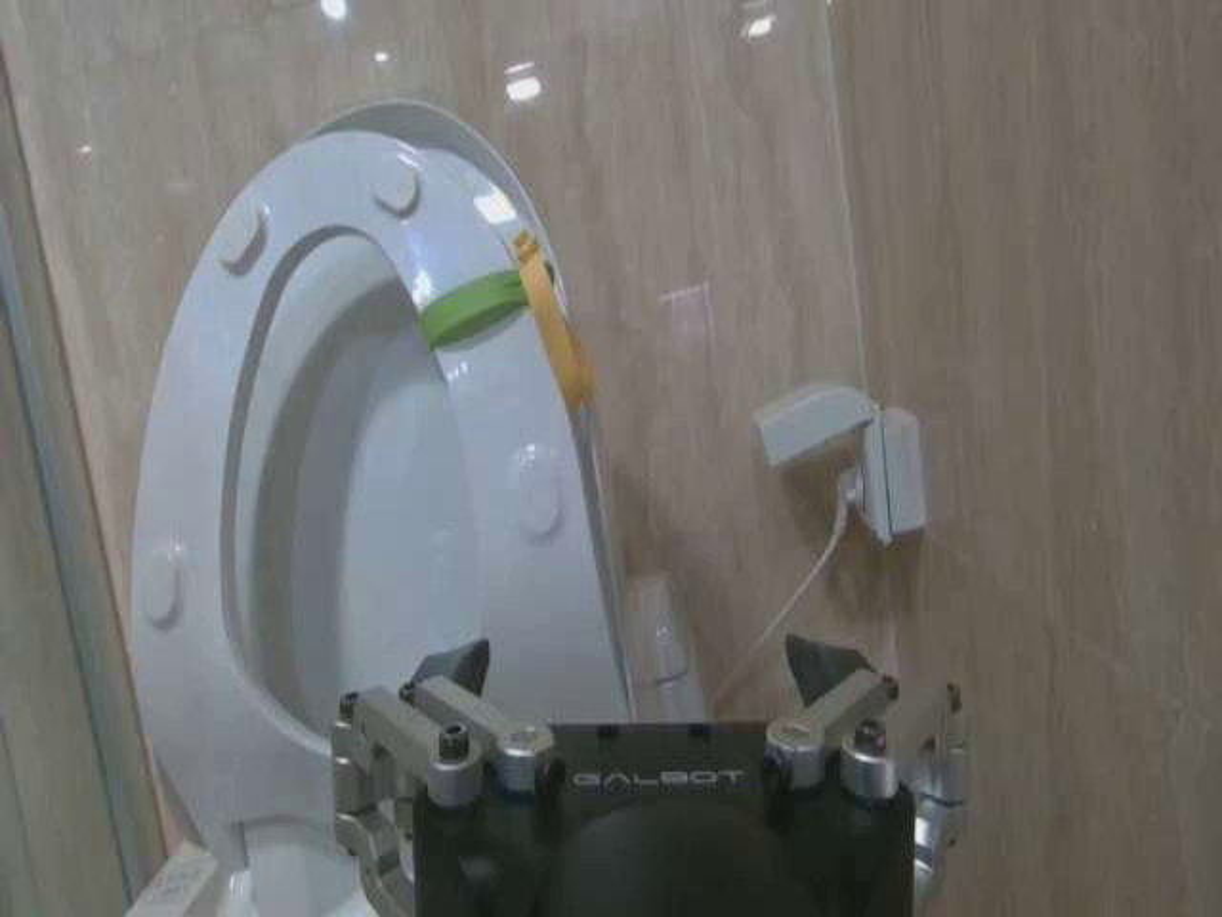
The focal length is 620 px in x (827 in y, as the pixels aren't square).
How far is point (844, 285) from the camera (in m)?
0.79
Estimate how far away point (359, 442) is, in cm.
56.1
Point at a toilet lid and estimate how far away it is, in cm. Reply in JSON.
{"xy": [363, 501], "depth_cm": 55.9}
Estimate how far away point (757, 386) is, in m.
0.81
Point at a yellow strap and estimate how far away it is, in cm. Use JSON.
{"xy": [566, 354], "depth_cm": 44.4}
